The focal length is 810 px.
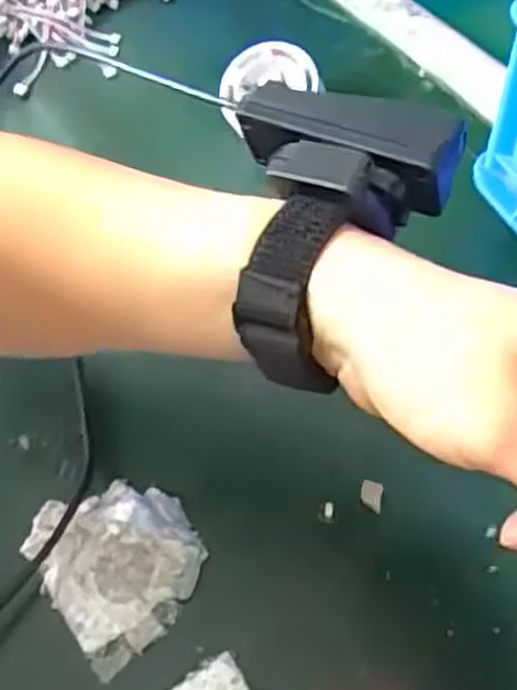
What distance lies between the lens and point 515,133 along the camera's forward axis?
0.36 m

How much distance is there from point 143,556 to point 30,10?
36.6cm

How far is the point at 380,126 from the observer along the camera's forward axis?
0.791 ft

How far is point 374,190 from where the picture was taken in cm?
23.9

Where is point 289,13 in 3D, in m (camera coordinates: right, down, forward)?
(0.021, -0.227, 0.527)

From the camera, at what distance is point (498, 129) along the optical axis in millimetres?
366

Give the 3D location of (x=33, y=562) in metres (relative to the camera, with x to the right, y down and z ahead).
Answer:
(-0.083, 0.079, 0.332)

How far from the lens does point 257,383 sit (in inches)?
15.49

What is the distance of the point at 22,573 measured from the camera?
0.33 meters

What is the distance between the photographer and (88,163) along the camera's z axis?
29.4cm

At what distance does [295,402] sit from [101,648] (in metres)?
0.13

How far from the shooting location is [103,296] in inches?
10.79

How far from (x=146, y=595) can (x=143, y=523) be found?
2.7cm

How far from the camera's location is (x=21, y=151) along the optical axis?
0.29 m

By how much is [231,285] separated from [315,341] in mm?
31

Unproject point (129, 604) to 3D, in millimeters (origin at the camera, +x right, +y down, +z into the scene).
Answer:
(-45, 91, 318)

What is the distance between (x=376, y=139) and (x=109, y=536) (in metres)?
0.19
